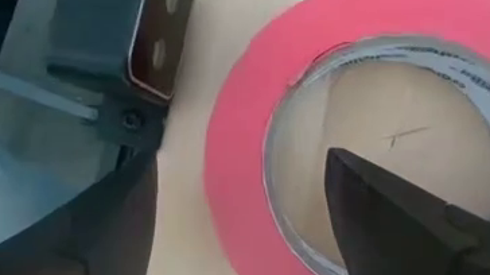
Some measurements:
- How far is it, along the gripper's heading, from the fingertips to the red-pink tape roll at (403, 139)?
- Looks like 37 millimetres.
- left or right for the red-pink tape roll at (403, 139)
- Easy: right.
